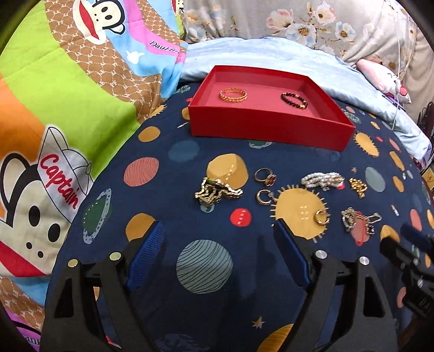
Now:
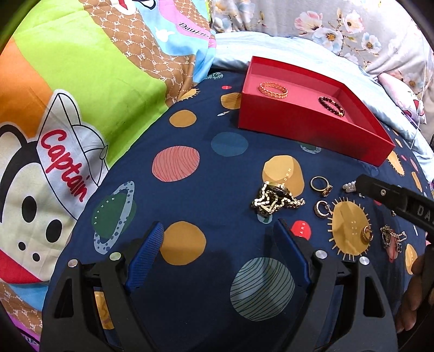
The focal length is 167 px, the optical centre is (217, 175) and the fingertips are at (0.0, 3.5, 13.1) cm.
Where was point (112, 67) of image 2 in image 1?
[88, 99]
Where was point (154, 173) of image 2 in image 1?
[125, 181]
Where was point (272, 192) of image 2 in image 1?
[210, 186]
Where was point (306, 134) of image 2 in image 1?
[257, 132]
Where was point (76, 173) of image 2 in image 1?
[68, 186]
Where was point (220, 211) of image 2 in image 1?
[170, 204]
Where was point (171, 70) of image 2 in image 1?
[140, 92]
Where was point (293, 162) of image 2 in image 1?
[236, 158]
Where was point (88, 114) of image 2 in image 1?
[73, 141]
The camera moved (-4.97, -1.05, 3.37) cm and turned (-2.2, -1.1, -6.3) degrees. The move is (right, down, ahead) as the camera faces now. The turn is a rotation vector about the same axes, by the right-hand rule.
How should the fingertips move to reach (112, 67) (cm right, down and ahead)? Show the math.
In image 1: (88, 99)
Lens distortion: too large to triangulate
Depth ≈ 14.4 cm
Right of the camera ≈ -12.9 cm
Down from the camera ≈ -13.5 cm
From the fingertips = (right, down, depth) - fingertips = (-12.9, -13.5, 14.4) - (0.0, 3.5, 13.1) = (-12.9, -17.0, 1.3) cm
Would closing now pinch that exact spot? no
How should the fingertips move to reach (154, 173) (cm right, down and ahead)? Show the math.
In image 1: (125, 181)
Lens distortion: too large to triangulate
Depth ≈ 15.5 cm
Right of the camera ≈ -6.1 cm
Down from the camera ≈ -0.2 cm
From the fingertips = (right, down, depth) - fingertips = (-6.1, -0.2, 15.5) - (0.0, 3.5, 13.1) = (-6.1, -3.7, 2.4) cm
Would closing now pinch that exact spot? no
